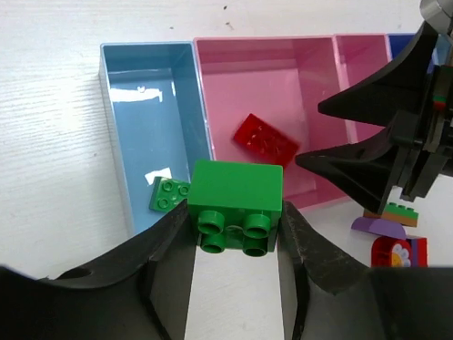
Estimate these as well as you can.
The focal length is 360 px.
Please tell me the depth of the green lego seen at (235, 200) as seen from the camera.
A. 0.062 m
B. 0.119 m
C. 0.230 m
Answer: B. 0.119 m
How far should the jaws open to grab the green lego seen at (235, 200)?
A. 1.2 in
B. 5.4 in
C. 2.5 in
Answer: A. 1.2 in
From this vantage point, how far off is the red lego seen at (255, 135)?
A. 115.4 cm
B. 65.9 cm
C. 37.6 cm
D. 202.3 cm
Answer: C. 37.6 cm
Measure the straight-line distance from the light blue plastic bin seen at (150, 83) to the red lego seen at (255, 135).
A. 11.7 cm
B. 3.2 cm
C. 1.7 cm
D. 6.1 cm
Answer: A. 11.7 cm
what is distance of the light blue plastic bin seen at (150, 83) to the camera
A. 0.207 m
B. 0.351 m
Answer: B. 0.351 m
